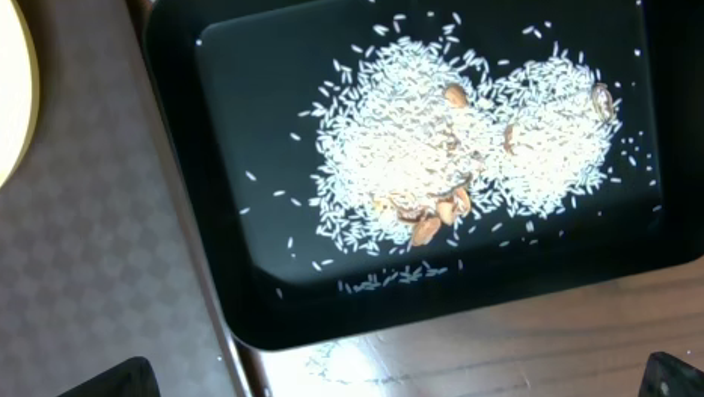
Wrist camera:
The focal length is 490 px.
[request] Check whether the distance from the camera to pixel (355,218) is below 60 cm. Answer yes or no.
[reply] yes
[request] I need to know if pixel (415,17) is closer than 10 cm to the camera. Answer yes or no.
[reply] no
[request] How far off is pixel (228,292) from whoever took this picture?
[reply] around 27.3 cm
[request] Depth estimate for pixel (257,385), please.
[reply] around 31.0 cm
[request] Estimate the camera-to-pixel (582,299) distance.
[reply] around 29.4 cm
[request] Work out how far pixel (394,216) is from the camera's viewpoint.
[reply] around 28.6 cm
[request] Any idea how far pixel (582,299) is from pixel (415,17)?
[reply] around 19.7 cm
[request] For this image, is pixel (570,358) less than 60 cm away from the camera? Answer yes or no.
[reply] yes
